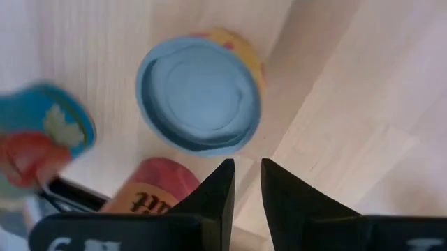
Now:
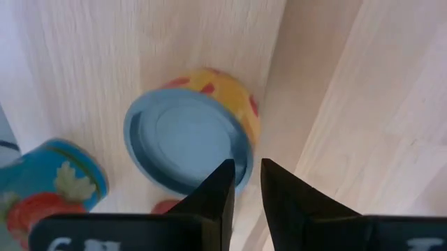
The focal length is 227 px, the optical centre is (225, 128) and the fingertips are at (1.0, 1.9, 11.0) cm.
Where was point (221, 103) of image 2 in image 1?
[241, 60]
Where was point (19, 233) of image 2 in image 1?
[6, 167]
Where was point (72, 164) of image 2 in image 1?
[62, 108]
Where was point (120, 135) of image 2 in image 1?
[118, 84]
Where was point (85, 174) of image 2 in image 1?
[75, 121]
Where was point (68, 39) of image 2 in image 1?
out of view
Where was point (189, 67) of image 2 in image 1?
[202, 26]
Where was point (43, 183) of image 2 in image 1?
[32, 121]
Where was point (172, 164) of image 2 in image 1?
[177, 119]
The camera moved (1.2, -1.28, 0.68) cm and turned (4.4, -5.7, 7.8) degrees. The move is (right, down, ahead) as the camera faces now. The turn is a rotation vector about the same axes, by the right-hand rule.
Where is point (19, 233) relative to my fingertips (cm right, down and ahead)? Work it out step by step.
In image 1: (6, 167)
Lens distortion: small
Corrected for the turn = (6, 167) rotated by (-4.4, 5.7, -7.8) degrees = (50, 207)
Shift in x = 50 - 19 = 31 px
Pixels from centre = 50 - 225 = -175 px
Depth = (focal length * move right - pixels from centre * move ahead) / shift = (227 * 1.2 - (-175) * 0.68) / 31 = (272.4 - (-119)) / 31 = 391.4 / 31 = 12.6 cm
Right of the camera ≈ -11.6 cm
Down from the camera ≈ 6.0 cm
Offset = (right, down, depth) - fingertips = (-11.6, 6.0, 12.6) - (1.0, 1.9, 11.0) = (-12.6, 4.1, 1.6) cm
Between the fingers? no
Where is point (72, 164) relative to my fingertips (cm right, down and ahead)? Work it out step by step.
In image 1: (62, 108)
Lens distortion: small
Corrected for the turn = (62, 108) rotated by (-4.4, 5.7, -7.8) degrees = (94, 146)
Shift in x = 94 - 72 = 22 px
Pixels from centre = 94 - 225 = -131 px
Depth = (focal length * move right - pixels from centre * move ahead) / shift = (227 * 1.2 - (-131) * 0.68) / 22 = (272.4 - (-89.08)) / 22 = 361.48 / 22 = 16.4 cm
Right of the camera ≈ -11.2 cm
Down from the camera ≈ 2.7 cm
Offset = (right, down, depth) - fingertips = (-11.2, 2.7, 16.4) - (1.0, 1.9, 11.0) = (-12.2, 0.8, 5.4) cm
Between the fingers? no
